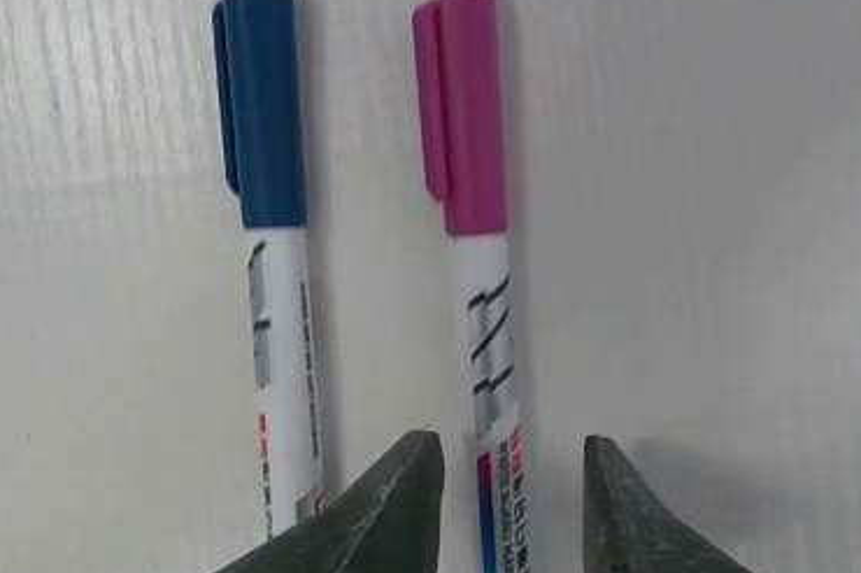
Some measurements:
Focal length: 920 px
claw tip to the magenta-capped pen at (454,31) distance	0.07 meters
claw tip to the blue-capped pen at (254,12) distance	0.09 meters
